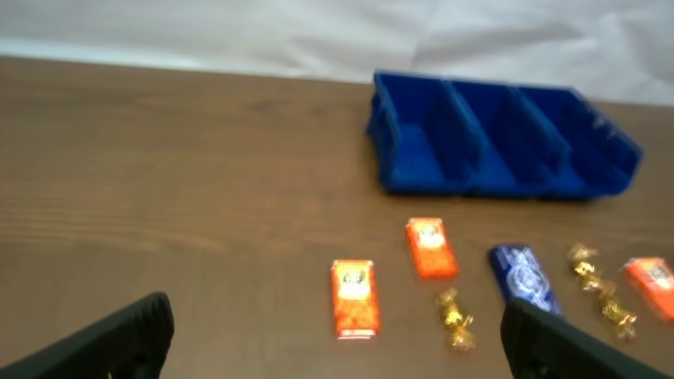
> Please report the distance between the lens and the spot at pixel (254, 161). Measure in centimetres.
42.2
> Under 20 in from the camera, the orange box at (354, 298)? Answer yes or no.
Yes.
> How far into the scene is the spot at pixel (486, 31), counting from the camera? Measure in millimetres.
536
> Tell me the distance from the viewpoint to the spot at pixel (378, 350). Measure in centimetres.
27.7
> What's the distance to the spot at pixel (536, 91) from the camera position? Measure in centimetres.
47.8
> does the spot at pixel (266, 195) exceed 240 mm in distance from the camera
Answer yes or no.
Yes.
